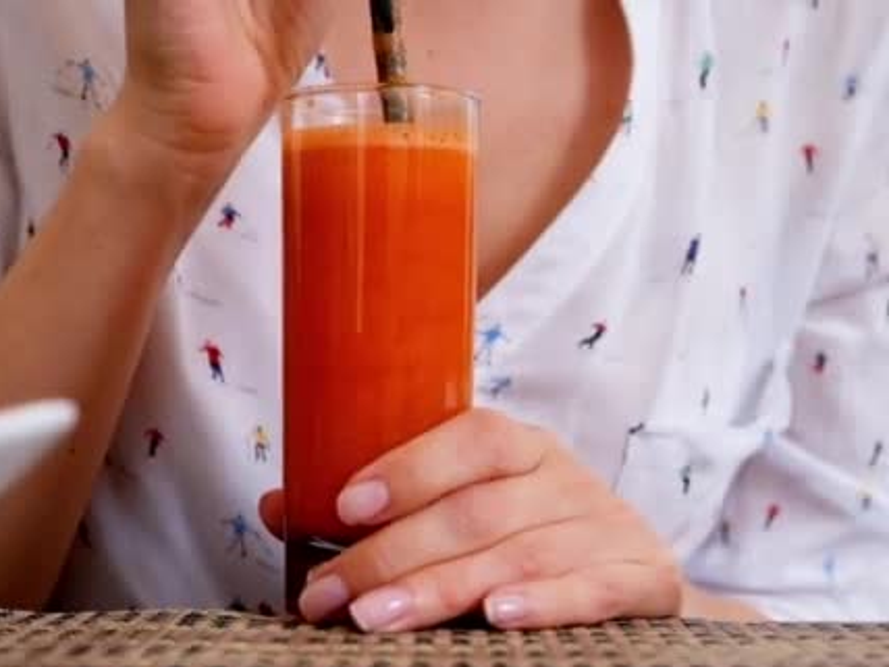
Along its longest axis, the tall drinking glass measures 160mm.
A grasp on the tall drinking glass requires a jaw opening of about 57mm.
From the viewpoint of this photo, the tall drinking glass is 663mm away.
